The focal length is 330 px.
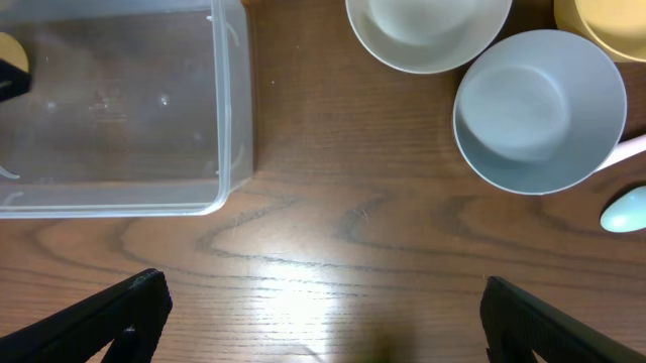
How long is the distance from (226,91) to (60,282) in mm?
309

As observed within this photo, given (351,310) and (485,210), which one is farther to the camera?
(351,310)

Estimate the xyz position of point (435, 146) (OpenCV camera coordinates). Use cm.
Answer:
(10.3, -3.0, 29.3)

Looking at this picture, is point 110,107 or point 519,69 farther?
point 110,107

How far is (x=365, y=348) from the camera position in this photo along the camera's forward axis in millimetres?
322

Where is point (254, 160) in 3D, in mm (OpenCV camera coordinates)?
(-62, -18, 312)

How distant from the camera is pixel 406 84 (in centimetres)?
28.9

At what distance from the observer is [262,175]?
1.024ft

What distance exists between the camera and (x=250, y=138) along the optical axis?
1.005 ft

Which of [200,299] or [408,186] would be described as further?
[200,299]

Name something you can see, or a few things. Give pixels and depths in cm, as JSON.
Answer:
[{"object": "white bowls", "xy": [539, 112], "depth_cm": 27.9}, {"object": "spoon", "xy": [627, 213], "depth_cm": 27.5}]

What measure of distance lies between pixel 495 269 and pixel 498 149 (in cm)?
11.0

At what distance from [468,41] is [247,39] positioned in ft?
0.62

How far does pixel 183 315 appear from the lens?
33.7 cm

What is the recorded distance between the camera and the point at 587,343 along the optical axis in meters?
0.06

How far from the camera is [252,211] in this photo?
1.040 ft

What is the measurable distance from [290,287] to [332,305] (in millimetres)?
45

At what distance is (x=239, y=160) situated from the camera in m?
0.29
